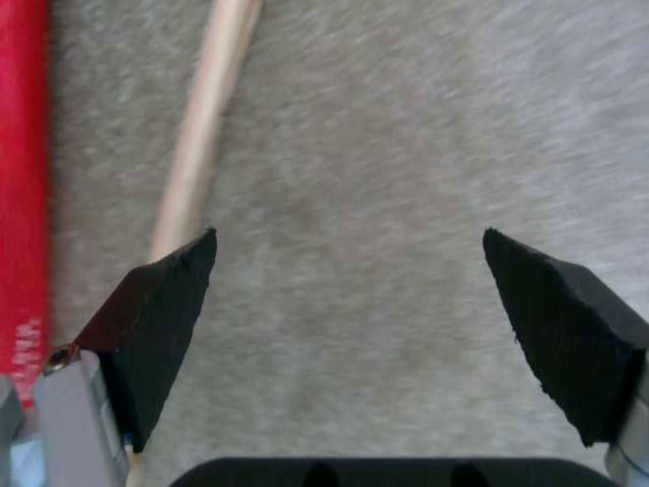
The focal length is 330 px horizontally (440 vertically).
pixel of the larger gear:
Not in the image
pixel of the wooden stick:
(196, 142)
